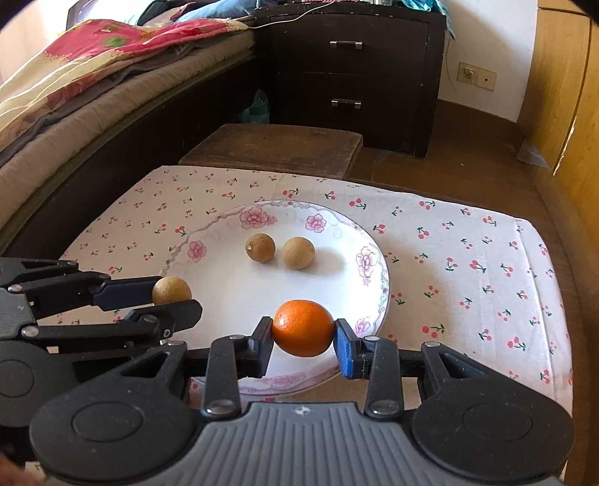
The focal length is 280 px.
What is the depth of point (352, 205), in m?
0.31
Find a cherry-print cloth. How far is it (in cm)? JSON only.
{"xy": [473, 282], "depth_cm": 22.3}
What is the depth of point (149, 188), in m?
0.37
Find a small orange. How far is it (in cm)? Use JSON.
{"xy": [302, 324], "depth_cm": 12.9}
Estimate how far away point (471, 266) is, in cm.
23.6
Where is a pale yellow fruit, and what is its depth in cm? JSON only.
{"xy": [169, 289], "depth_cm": 16.0}
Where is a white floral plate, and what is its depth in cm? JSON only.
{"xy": [236, 291], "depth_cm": 23.4}
